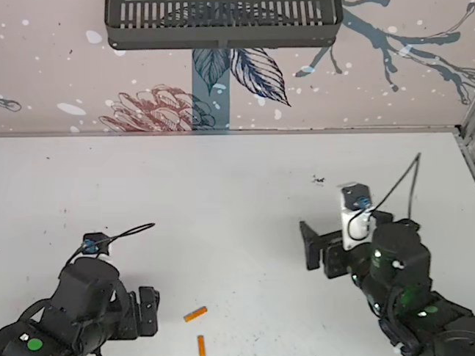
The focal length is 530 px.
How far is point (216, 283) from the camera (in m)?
1.01
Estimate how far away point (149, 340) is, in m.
0.93
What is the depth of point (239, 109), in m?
1.26
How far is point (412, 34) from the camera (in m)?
1.11
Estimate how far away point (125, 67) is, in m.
1.16
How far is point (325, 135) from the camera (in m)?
1.27
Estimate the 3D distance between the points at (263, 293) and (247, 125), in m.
0.45
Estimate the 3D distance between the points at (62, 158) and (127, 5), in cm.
40.3
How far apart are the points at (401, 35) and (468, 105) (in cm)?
26.6
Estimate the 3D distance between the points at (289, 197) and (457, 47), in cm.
46.6
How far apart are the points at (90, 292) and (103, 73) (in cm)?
67.3
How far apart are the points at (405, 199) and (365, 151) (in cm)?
16.6
